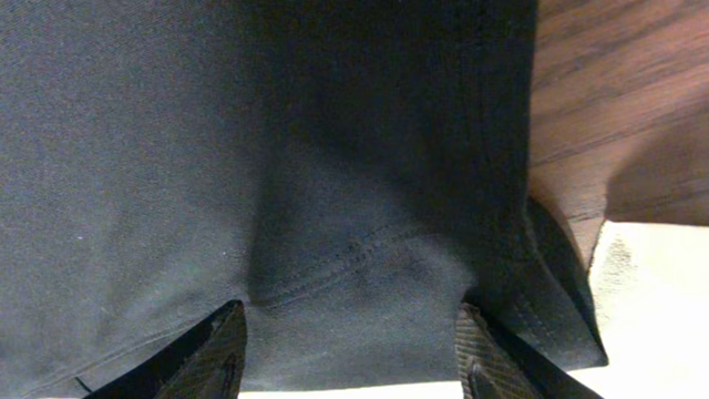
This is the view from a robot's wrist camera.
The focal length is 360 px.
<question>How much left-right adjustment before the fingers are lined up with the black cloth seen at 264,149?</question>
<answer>Left 2.1 centimetres.</answer>
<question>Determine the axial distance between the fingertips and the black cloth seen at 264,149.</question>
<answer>1.1 centimetres.</answer>
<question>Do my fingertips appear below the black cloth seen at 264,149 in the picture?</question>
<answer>Yes.</answer>
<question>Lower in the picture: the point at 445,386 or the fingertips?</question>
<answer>The point at 445,386.</answer>
